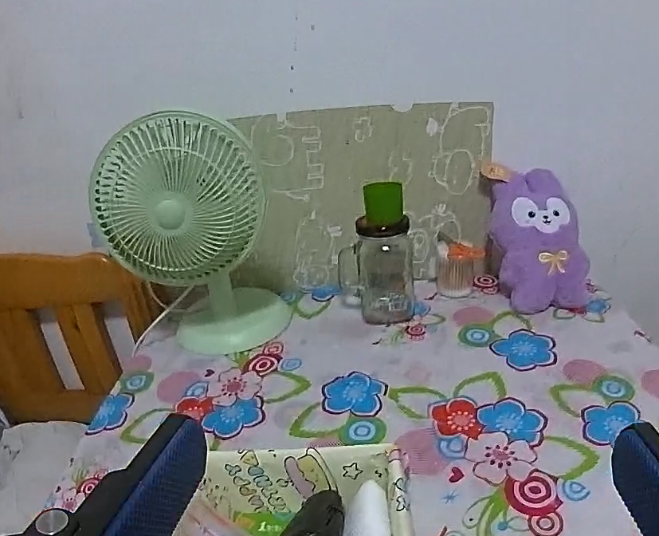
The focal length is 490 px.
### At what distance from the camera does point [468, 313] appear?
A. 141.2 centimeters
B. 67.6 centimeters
B

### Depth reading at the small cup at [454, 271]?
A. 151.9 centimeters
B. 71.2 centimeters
B

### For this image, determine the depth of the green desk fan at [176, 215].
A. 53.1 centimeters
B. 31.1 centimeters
A

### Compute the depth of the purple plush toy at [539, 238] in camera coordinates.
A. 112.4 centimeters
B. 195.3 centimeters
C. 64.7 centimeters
C

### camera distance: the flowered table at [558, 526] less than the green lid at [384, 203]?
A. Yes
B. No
A

